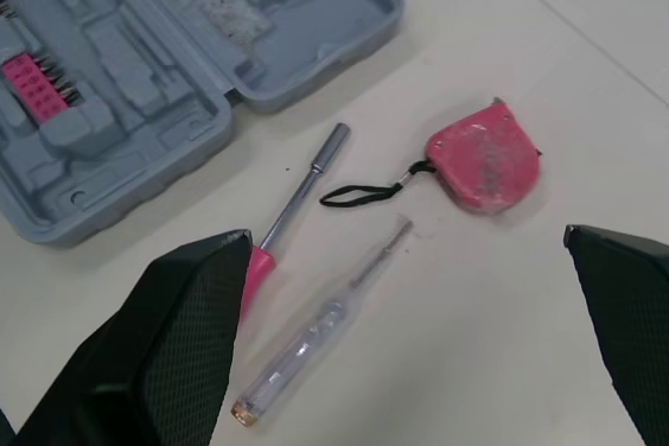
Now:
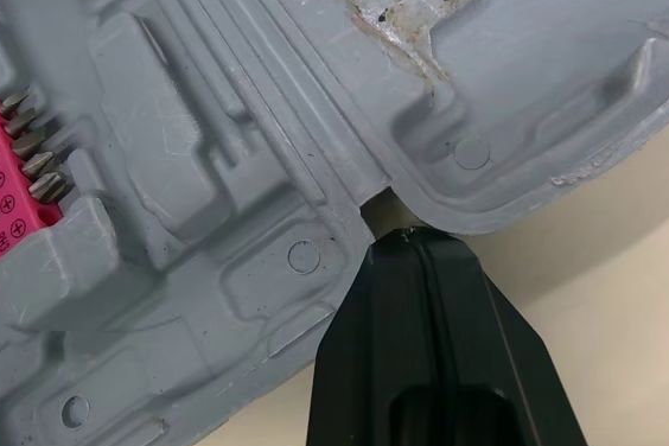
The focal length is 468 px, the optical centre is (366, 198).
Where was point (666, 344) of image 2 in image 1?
[196, 221]
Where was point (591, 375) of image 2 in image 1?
[168, 235]
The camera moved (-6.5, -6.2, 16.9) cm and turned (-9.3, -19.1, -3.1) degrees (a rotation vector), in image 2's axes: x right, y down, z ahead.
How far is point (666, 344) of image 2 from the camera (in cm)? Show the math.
Match in image 1: (196, 221)
Lens distortion: small
Without the rotation = (196, 221) rotated by (9.3, 19.1, 3.1) degrees = (360, 140)
Parallax in x = 360 − 666 = -306 px
Pixels from centre = 360 − 366 = -6 px
Depth = (focal length × move right − pixels from centre × move ahead) ÷ parallax = (468 × (-6.5) − (-6) × 16.9) ÷ (-306) = (-3042 − (-101.4)) ÷ (-306) = -2940.6 ÷ (-306) = 9.6 cm
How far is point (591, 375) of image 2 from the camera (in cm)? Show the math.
Match in image 1: (168, 235)
Lens distortion: small
Without the rotation = (168, 235) rotated by (9.3, 19.1, 3.1) degrees = (335, 152)
Parallax in x = 335 − 591 = -256 px
Pixels from centre = 335 − 366 = -31 px
Depth = (focal length × move right − pixels from centre × move ahead) ÷ parallax = (468 × (-6.5) − (-31) × 16.9) ÷ (-256) = (-3042 − (-523.9)) ÷ (-256) = -2518.1 ÷ (-256) = 9.8 cm
